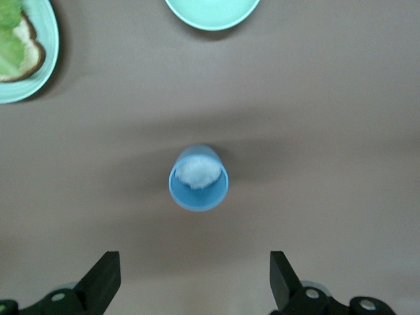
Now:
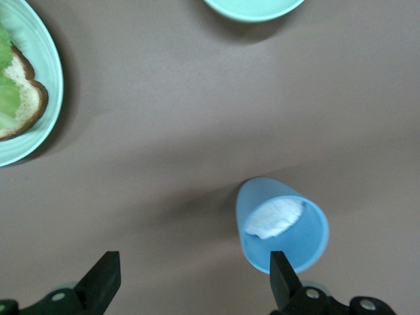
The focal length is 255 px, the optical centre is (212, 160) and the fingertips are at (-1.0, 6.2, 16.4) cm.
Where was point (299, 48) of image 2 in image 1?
[244, 52]
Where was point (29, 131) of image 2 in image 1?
[28, 79]
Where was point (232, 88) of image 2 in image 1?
[189, 74]
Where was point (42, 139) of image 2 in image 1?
[38, 88]
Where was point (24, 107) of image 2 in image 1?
[26, 61]
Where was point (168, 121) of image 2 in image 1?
[138, 90]
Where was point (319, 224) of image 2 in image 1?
[224, 184]
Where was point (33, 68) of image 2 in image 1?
[35, 31]
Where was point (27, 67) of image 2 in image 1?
[31, 29]
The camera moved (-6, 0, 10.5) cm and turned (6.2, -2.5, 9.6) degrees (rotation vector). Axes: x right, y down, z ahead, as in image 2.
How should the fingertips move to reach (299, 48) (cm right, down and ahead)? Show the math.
Same point in image 1: (244, 52)
Lens distortion: small
Without the rotation = (244, 52) rotated by (-6.2, 2.5, -9.6) degrees = (238, 78)
Shift in x = 238 − 299 = -61 px
Pixels from centre = 238 − 212 = 26 px
Depth = (focal length × move right − pixels from centre × move ahead) ÷ shift = (255 × (-6) − 26 × 10.5) ÷ (-61) = (-1530 − 273) ÷ (-61) = -1803 ÷ (-61) = 29.6 cm
Right of the camera = (x − centre x) × depth ÷ focal length = (299 − 212) × 29.6 ÷ 255 = 10.1 cm
Down from the camera = (y − centre y) × depth ÷ focal length = (48 − 160) × 29.6 ÷ 255 = -13.0 cm
Offset = (right, down, depth) − fingertips = (10.1, -13.0, 29.6) − (-1.0, 6.2, 16.4) = (11.1, -19.2, 13.2) cm
Is that point where the fingertips would close? no
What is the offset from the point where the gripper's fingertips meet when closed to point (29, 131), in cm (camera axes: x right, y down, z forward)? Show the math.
Same point in image 1: (28, 79)
Lens distortion: small, but the shift is too small to rely on once the turn is undone
Depth by eye ≈ 28.8 cm
Right of the camera = (x − centre x) × depth ÷ focal length = (29 − 212) × 28.8 ÷ 255 = -20.7 cm
Down from the camera = (y − centre y) × depth ÷ focal length = (131 − 160) × 28.8 ÷ 255 = -3.3 cm
Offset = (right, down, depth) − fingertips = (-20.7, -3.3, 28.8) − (-1.0, 6.2, 16.4) = (-19.7, -9.5, 12.4) cm
Is that point where the fingertips would close? no
